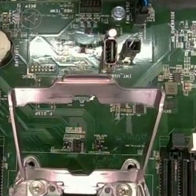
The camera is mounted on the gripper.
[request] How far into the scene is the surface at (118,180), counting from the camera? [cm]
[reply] 16.0 centimetres
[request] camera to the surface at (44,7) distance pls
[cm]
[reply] 17.6 centimetres
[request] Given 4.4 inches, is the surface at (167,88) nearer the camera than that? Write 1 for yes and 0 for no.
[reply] 0
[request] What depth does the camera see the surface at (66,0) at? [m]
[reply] 0.178 metres
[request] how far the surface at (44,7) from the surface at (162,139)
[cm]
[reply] 10.1 centimetres
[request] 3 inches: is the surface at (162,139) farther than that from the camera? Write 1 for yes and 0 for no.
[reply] 1
